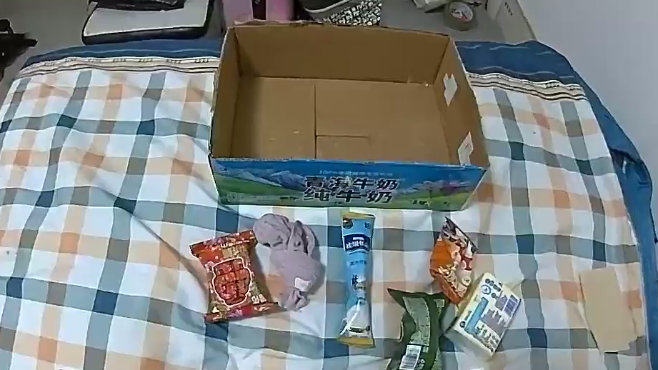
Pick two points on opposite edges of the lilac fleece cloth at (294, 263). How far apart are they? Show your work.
Physical size ≈ 10.4 cm
Edge pixels: (276, 214), (307, 298)
Size in pixels = √((307 − 276)² + (298 − 214)²) = 90 px
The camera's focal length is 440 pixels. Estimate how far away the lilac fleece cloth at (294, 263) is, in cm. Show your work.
Depth = focal length × physical size / size in pixels = 440 × 10.4 / 90 = 50.8 cm
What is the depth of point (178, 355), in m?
0.479
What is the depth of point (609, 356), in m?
0.465
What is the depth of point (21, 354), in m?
0.475
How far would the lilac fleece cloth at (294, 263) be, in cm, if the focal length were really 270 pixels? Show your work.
Depth = focal length × physical size / size in pixels = 270 × 10.4 / 90 = 31.2 cm
